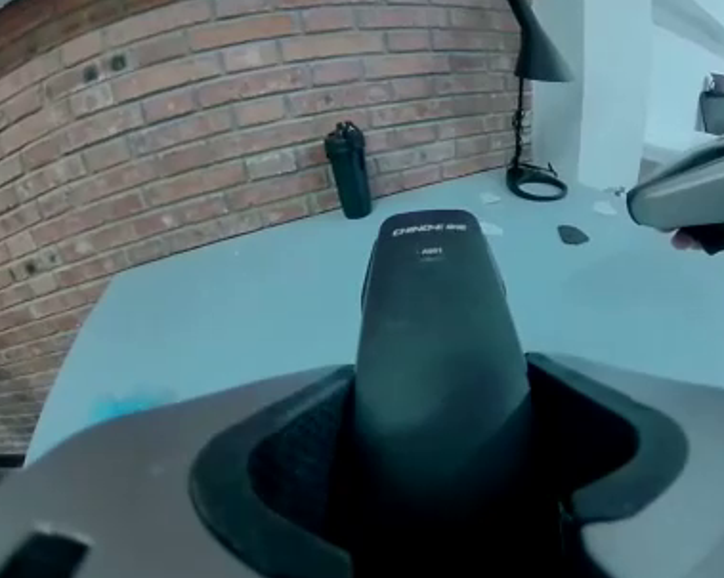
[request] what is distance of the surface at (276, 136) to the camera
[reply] 22.9 inches
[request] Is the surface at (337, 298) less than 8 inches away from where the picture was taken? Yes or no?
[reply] No
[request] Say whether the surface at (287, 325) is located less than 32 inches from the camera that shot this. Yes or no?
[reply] Yes
